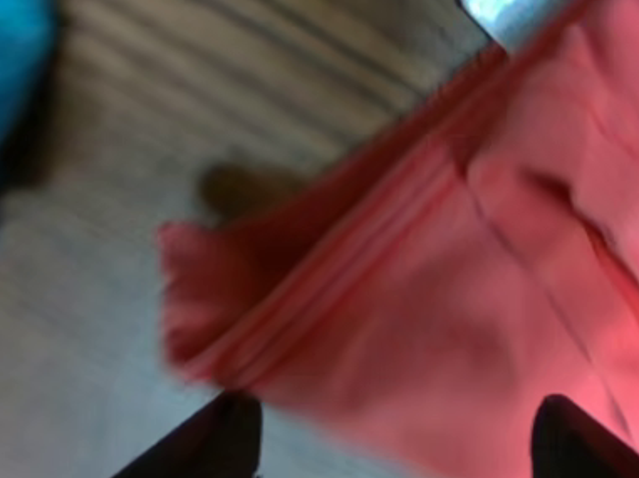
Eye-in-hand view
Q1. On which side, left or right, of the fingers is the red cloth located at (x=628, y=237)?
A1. right

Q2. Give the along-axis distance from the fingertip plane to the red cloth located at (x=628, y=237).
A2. ~3.0 centimeters

